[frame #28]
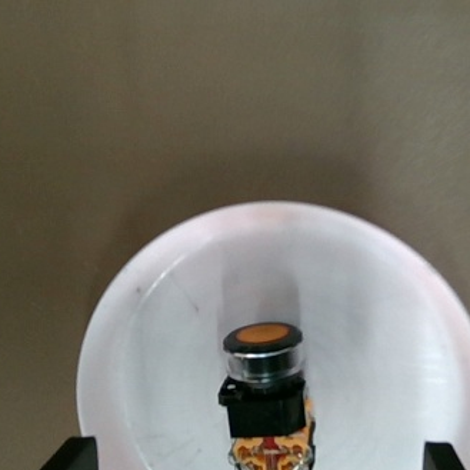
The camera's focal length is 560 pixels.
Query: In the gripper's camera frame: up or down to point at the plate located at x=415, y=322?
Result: Needs to go up.
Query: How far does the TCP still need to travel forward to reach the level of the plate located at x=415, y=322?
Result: 8.4 centimetres along the approach axis.
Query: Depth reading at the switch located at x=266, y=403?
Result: Looks like 23.2 centimetres.
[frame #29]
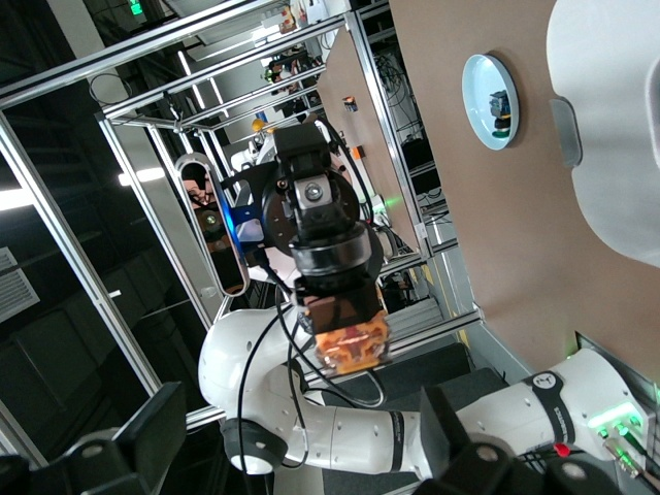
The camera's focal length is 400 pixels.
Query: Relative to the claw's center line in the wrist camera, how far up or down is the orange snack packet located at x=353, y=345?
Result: Shift 1.8 centimetres up to line up.
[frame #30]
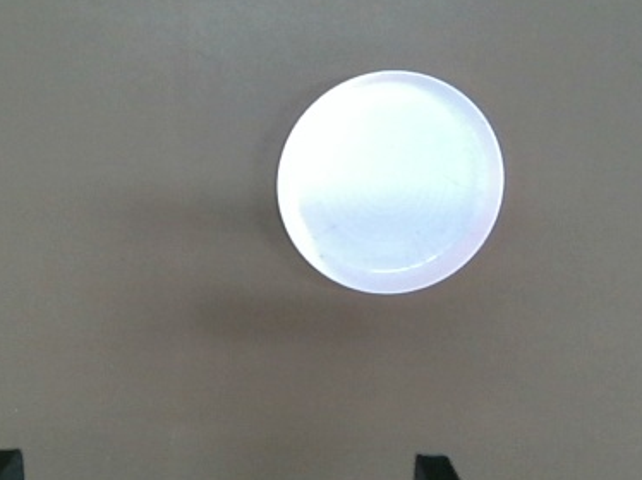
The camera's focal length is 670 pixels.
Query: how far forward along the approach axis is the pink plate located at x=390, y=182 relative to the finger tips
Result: 40.3 centimetres ahead.
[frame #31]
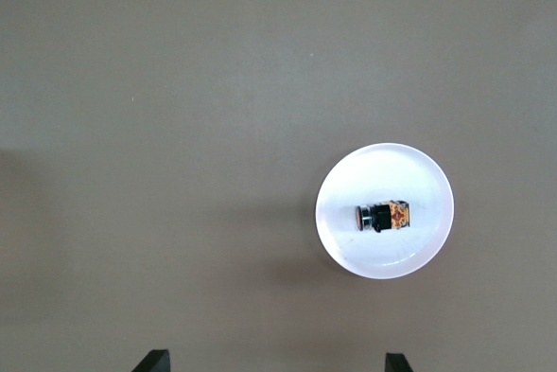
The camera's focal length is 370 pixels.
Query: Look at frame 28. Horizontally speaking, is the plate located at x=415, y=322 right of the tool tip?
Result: yes
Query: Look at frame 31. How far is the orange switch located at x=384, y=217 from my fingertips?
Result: Close to 34.2 centimetres.
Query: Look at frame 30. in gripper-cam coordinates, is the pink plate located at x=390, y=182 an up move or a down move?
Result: Move up in the image.
